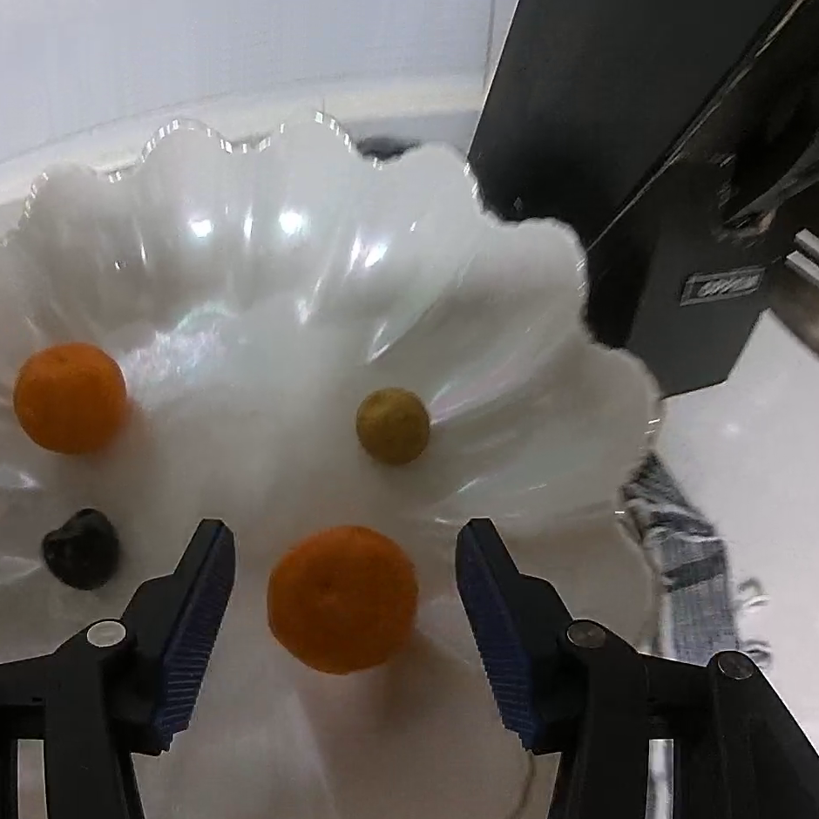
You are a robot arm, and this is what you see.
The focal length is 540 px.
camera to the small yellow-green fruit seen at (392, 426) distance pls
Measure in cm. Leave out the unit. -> 18.3
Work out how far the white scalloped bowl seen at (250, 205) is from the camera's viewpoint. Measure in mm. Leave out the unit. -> 229
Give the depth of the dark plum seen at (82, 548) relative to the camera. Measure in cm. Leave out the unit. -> 16.3
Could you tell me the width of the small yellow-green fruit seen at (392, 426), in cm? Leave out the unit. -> 2.6
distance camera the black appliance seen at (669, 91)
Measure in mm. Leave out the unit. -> 108
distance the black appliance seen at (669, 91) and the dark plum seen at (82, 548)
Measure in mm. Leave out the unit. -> 229
